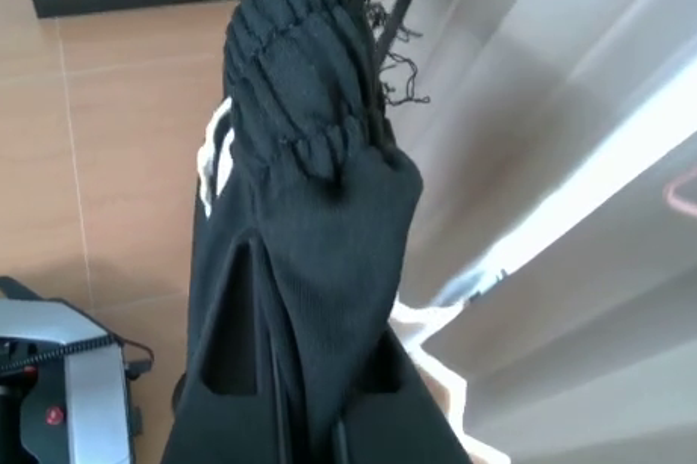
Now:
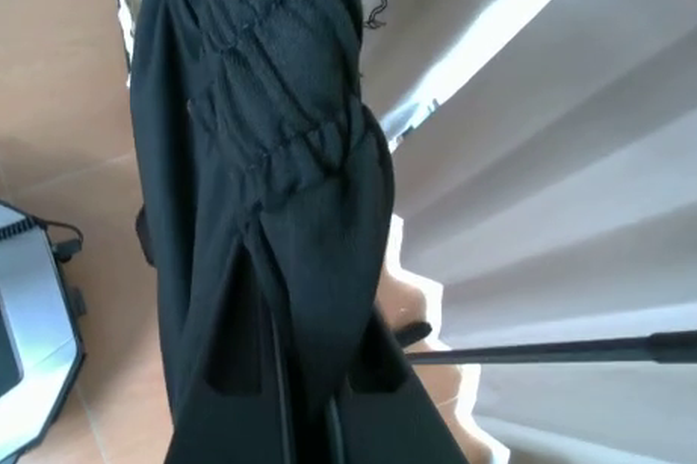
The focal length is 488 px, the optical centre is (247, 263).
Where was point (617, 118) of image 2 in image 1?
[691, 306]
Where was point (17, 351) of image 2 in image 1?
[74, 461]
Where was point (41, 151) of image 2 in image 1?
[129, 276]
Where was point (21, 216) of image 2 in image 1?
[104, 332]
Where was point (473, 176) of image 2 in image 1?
[543, 346]
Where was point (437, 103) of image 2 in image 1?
[505, 273]
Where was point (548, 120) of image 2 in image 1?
[618, 300]
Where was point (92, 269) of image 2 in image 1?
[155, 391]
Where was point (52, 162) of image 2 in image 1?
[136, 286]
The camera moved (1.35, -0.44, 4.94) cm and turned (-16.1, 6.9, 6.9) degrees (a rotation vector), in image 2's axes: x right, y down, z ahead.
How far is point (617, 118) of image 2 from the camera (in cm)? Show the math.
In image 1: (691, 306)
Lens distortion: too large to triangulate
Depth by eye ≈ 62.2 cm
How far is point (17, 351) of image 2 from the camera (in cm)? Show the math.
In image 1: (74, 461)
Lens distortion: small
Without the rotation = (74, 461) rotated by (16.1, -6.9, -6.9) degrees = (38, 341)
Disparity in x = 38 − 17 = 21 px
Pixels from centre = 38 − 247 = -209 px
Depth = (focal length × move right − pixels from centre × move ahead) ÷ disparity = (488 × 1.35 − (-209) × 4.94) ÷ 21 = (658.8 − (-1032.46)) ÷ 21 = 1691.26 ÷ 21 = 80.5 cm
